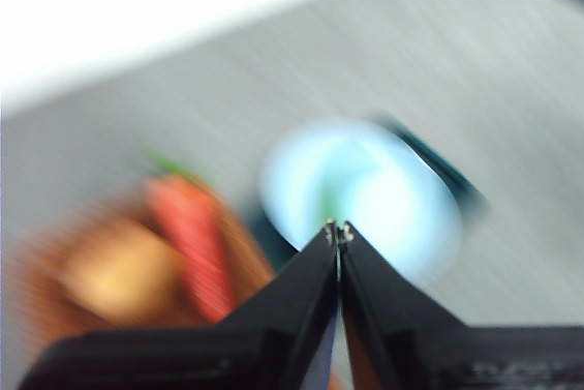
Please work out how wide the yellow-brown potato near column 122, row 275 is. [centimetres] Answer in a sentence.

From the image, the width of the yellow-brown potato near column 122, row 275 is estimated at 10.2 cm.

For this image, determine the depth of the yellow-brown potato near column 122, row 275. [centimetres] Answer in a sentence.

The distance from the camera to the yellow-brown potato near column 122, row 275 is 43.0 cm.

